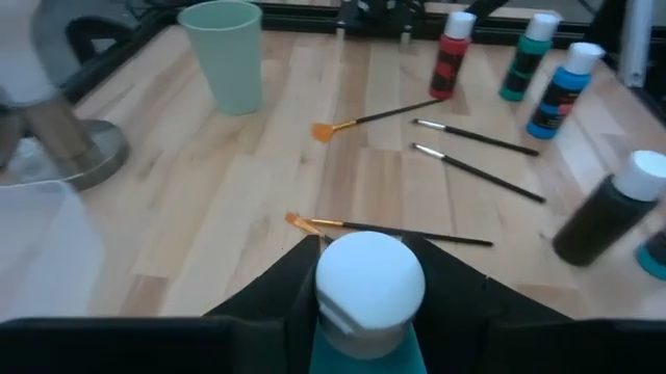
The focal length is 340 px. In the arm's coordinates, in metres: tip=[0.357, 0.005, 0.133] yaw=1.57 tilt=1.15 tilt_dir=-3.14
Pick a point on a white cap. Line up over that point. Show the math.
White cap: at (639, 181)
Where the gripper would land: below the image
Error right in the image ≈ 0.183 m
Error up in the image ≈ 0.091 m
Image right, in the arm's axes = (cos(yaw), sin(yaw)) = (cos(1.57), sin(1.57)) = (0.001, 1.000)
Image up, in the arm's axes = (-sin(yaw), cos(yaw)) = (-1.000, 0.001)
Move = error right * image right + error up * image up = 0.183 * (0.001, 1.000) + 0.091 * (-1.000, 0.001) = (-0.091, 0.183) m
New position = tip + move = (0.357, 0.005) + (-0.091, 0.183) = (0.266, 0.188) m
Distance to move = sqrt((-0.091)^2 + 0.183^2) = 0.204 m
Lined up to begin with (within 0.02 m)? 0.204 >= 0.02, so no
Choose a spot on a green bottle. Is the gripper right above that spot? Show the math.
Green bottle: at (535, 43)
Where the gripper would land: below the image
Error right in the image ≈ 0.222 m
Error up in the image ≈ 0.331 m
Image right, in the arm's axes = (cos(yaw), sin(yaw)) = (cos(1.57), sin(1.57)) = (0.001, 1.000)
Image up, in the arm's axes = (-sin(yaw), cos(yaw)) = (-1.000, 0.001)
Move = error right * image right + error up * image up = 0.222 * (0.001, 1.000) + 0.331 * (-1.000, 0.001) = (-0.331, 0.222) m
New position = tip + move = (0.357, 0.005) + (-0.331, 0.222) = (0.026, 0.227) m
Distance to move = sqrt((-0.331)^2 + 0.222^2) = 0.399 m
Lined up (within 0.02 m)? 0.399 >= 0.02, so no
